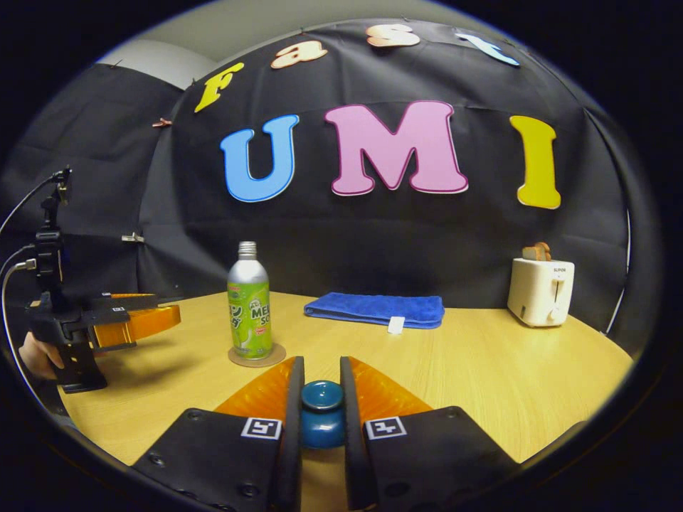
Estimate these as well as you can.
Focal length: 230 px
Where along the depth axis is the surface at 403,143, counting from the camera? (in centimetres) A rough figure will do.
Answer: 54 cm
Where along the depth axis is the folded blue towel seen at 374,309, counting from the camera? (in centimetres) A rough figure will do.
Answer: 56 cm
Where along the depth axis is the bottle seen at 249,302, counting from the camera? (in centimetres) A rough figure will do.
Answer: 31 cm
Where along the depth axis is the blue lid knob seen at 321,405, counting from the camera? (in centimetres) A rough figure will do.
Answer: 9 cm
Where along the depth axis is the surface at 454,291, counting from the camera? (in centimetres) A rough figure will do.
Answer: 61 cm
